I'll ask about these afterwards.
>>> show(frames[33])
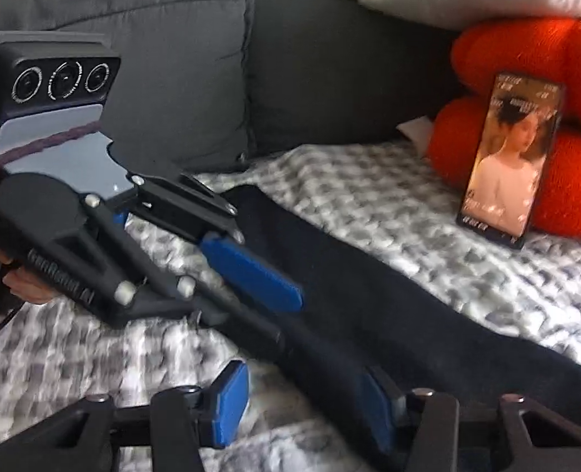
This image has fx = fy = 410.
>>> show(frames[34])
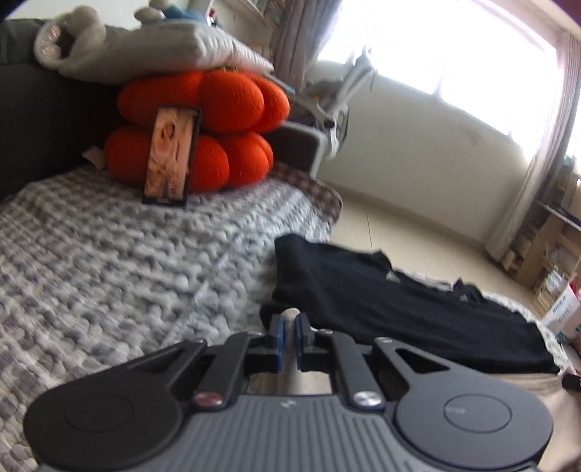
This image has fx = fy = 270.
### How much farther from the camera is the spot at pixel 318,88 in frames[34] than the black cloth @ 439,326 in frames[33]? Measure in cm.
101.0 centimetres.

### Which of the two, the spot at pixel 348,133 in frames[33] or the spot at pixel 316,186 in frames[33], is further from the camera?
The spot at pixel 348,133 in frames[33].

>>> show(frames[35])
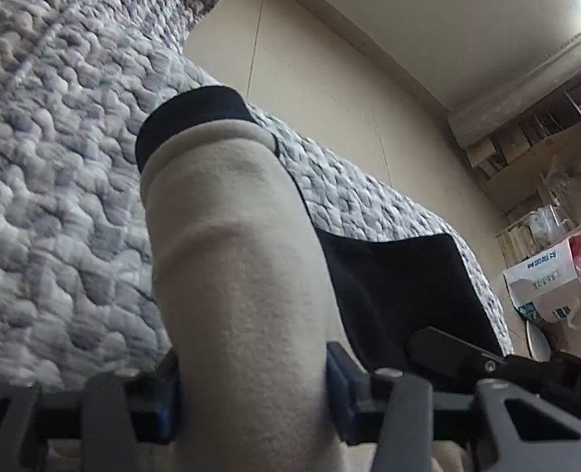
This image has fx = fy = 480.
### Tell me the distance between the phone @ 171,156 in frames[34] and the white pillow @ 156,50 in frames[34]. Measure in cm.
Around 19.9 centimetres.

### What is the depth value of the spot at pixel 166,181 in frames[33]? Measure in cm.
Around 23.1 centimetres.

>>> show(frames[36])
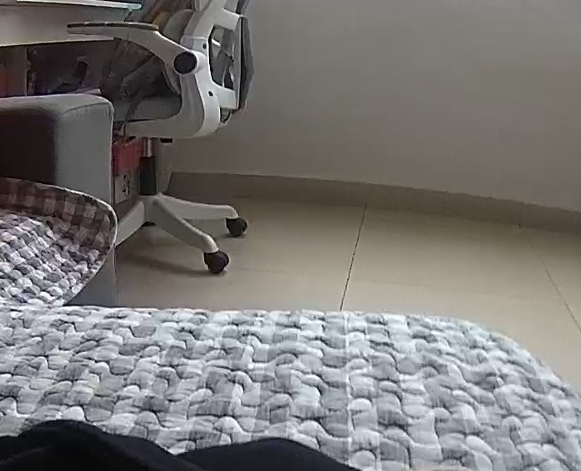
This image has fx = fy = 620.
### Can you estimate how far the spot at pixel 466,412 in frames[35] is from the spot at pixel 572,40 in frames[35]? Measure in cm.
Around 272.7 centimetres.

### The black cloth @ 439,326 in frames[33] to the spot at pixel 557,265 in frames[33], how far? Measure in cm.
Around 16.3 centimetres.

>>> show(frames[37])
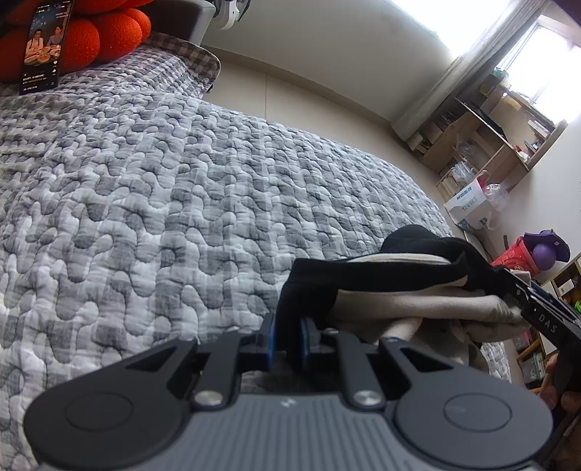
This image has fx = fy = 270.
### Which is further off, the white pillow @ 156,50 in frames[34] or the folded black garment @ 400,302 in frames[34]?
The white pillow.

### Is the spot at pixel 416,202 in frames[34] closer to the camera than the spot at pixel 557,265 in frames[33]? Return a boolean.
False

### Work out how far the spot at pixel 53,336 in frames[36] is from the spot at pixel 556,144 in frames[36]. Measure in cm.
Around 215.4 centimetres.

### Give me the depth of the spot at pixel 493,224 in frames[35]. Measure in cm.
Around 237.6 centimetres.

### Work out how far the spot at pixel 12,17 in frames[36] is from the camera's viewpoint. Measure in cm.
Around 131.0 centimetres.

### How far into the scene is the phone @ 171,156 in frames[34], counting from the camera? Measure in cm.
Around 38.5 centimetres.

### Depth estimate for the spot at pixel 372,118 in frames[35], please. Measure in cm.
Around 193.8 centimetres.

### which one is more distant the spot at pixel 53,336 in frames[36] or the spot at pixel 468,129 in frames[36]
The spot at pixel 468,129 in frames[36].

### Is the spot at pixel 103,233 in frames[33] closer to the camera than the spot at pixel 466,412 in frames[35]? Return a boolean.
False

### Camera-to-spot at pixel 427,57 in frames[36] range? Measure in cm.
Around 219.3 centimetres.

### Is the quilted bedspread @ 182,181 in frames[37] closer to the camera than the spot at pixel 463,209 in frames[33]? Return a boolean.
True

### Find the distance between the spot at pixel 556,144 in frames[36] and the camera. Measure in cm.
Around 218.1 centimetres.

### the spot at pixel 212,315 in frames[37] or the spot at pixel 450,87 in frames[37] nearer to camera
The spot at pixel 212,315 in frames[37].

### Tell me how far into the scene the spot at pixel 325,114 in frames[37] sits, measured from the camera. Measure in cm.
Around 174.8 centimetres.

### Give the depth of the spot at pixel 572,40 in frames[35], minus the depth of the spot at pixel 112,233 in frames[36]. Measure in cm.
129.4 centimetres.

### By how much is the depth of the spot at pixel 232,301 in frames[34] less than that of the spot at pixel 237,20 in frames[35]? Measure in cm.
135.3 centimetres.

